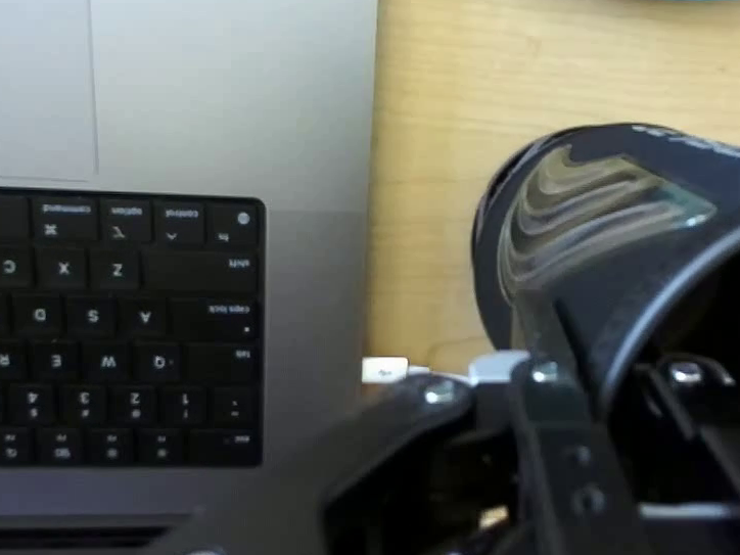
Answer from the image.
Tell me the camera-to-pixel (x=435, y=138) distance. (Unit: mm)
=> about 286 millimetres
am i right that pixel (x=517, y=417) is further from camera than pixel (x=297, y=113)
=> nope
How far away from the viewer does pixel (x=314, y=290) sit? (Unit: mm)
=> about 287 millimetres
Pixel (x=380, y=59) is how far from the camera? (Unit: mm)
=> about 277 millimetres
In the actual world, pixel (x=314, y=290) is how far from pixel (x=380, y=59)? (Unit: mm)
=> about 90 millimetres
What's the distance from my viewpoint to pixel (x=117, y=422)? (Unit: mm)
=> about 300 millimetres
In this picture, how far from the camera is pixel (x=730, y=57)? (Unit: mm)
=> about 280 millimetres
